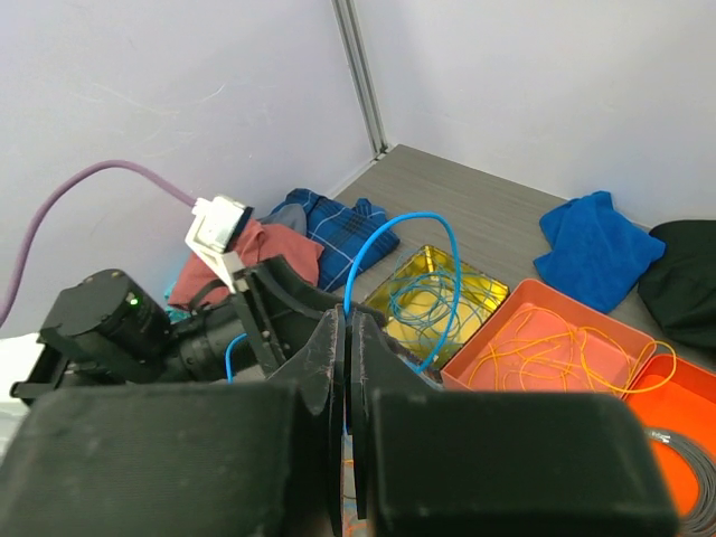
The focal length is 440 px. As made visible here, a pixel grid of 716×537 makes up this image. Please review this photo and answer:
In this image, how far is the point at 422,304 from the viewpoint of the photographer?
2.346ft

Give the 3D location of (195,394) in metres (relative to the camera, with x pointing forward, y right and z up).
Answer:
(0.034, -0.013, -0.010)

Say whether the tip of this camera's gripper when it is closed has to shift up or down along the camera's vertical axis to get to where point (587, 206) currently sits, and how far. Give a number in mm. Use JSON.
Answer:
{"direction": "up", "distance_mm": 115}

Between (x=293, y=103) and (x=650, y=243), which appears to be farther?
(x=293, y=103)

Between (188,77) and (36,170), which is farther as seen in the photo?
(188,77)

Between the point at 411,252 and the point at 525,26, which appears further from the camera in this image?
the point at 411,252

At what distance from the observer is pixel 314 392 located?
77 millimetres

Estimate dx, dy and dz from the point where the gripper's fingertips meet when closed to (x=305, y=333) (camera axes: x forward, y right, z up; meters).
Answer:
(0.162, -0.035, -0.029)

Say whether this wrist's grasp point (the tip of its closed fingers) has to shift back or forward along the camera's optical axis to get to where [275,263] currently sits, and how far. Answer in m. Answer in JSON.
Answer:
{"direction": "forward", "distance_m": 0.253}

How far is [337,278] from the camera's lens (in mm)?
767

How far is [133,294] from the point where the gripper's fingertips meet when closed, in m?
0.210

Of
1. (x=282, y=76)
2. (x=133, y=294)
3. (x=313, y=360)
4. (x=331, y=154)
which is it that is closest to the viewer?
(x=313, y=360)

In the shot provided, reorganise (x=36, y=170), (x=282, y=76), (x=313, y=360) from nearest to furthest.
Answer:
(x=313, y=360) → (x=36, y=170) → (x=282, y=76)

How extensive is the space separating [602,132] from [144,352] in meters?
0.675

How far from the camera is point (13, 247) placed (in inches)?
25.27

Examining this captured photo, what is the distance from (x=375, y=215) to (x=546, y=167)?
0.316 m

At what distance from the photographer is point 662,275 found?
1.918 ft

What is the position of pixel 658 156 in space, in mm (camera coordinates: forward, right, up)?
(616, 425, 159)

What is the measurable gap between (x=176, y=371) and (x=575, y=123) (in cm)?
65.9

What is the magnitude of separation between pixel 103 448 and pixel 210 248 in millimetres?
307

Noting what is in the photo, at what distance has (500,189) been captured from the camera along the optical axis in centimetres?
84.4

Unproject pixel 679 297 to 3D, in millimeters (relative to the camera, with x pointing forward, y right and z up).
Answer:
(550, 406, -37)

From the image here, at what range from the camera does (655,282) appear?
58.6 cm

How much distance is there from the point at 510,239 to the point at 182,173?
0.586 m

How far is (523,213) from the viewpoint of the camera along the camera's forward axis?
0.791m

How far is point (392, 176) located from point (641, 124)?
475 millimetres

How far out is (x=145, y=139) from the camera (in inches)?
27.62
